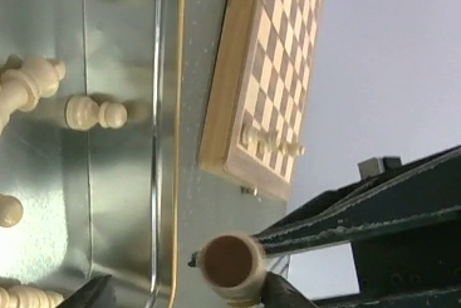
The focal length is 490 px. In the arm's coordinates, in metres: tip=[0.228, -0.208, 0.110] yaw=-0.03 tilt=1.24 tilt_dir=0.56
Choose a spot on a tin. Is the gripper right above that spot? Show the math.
Tin: at (133, 111)
Where the gripper would land: (186, 287)
Error right in the image ≈ 0.083 m (measured in the arm's xy plane; from this camera angle, the point appears left of the landing spot)
Error up in the image ≈ 0.044 m
Image right, in the arm's axes = (cos(yaw), sin(yaw)) = (cos(-0.03), sin(-0.03)) = (1.000, -0.030)
Image up, in the arm's axes = (-sin(yaw), cos(yaw)) = (0.030, 1.000)
Move = error right · image right + error up · image up = 0.083 · (1.000, -0.030) + 0.044 · (0.030, 1.000) = (0.084, 0.042) m
Target = tip + move = (0.228, -0.208) + (0.084, 0.042) = (0.312, -0.166) m
Length of the move = √(0.084² + 0.042²) = 0.094 m
Lined up (within 0.02 m)? 0.094 ≥ 0.02, so no
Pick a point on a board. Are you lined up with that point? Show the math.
Board: at (271, 37)
Where the gripper would land: (186, 287)
Error right in the image ≈ 0.355 m
Error up in the image ≈ 0.088 m
Image right, in the arm's axes = (cos(yaw), sin(yaw)) = (cos(-0.03), sin(-0.03)) = (1.000, -0.030)
Image up, in the arm's axes = (-sin(yaw), cos(yaw)) = (0.030, 1.000)
Move = error right · image right + error up · image up = 0.355 · (1.000, -0.030) + 0.088 · (0.030, 1.000) = (0.358, 0.077) m
Target = tip + move = (0.228, -0.208) + (0.358, 0.077) = (0.586, -0.131) m
Length of the move = √(0.358² + 0.077²) = 0.366 m
Lined up (within 0.02 m)? 0.366 ≥ 0.02, so no
